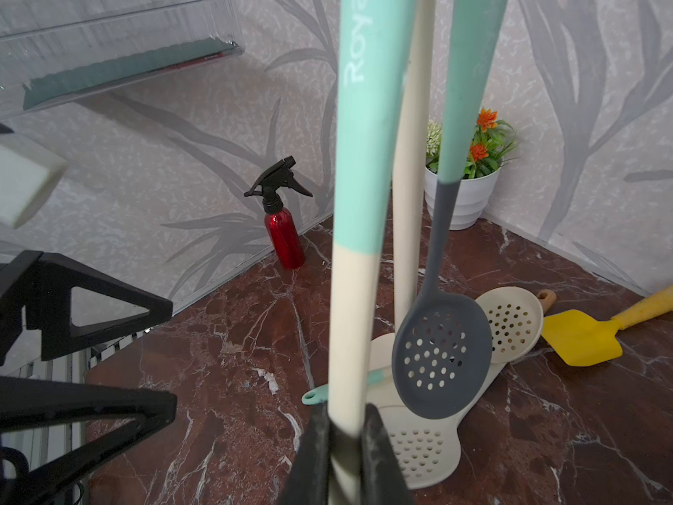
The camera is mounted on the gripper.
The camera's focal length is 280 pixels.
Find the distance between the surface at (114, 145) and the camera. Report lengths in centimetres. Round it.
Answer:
42 centimeters
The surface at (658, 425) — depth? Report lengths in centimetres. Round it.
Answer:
29 centimeters
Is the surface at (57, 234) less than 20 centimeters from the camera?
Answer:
no
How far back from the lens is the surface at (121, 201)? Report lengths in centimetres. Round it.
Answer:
46 centimeters
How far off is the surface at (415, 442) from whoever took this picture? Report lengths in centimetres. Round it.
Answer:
31 centimeters
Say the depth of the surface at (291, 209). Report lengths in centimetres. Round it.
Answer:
66 centimeters
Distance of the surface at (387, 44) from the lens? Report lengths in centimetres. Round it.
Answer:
5 centimeters
